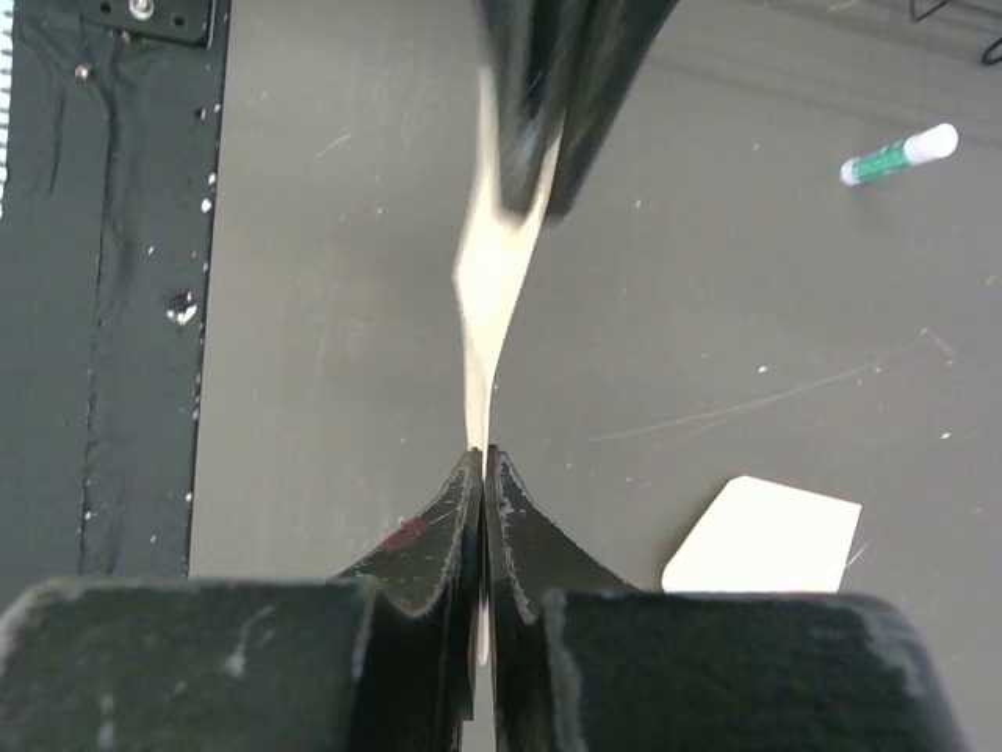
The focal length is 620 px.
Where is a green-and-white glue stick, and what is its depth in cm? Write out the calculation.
Position in the image: (933, 144)
Edge pixels: (841, 179), (957, 135)
Size in pixels = sqrt((957 - 841)**2 + (179 - 135)**2) = 124 px
True size ~ 8.4 cm
Distance from the camera = focal length * true size / size in pixels = 620 * 8.4 / 124 = 42.0 cm
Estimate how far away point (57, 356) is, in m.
0.368
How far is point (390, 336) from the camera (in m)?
0.414
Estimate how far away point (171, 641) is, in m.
0.032
